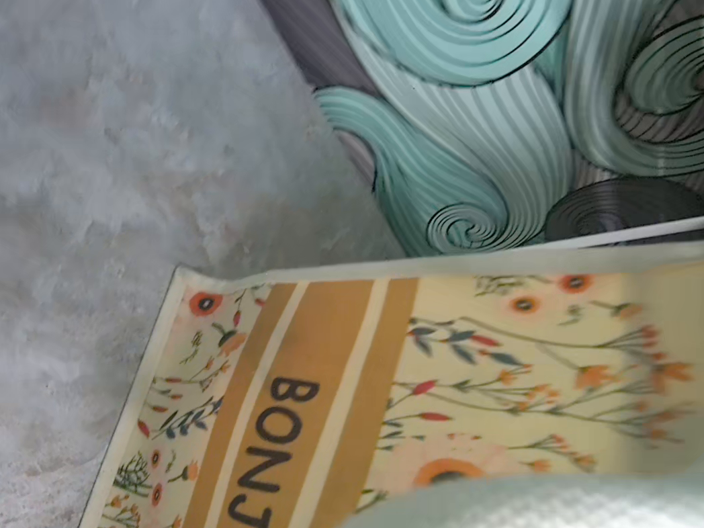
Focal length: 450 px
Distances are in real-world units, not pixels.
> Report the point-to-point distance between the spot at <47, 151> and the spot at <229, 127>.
16.9 centimetres
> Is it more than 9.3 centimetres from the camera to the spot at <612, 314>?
yes
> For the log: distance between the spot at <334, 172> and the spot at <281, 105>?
10.3 centimetres
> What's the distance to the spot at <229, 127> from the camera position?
40.7 centimetres
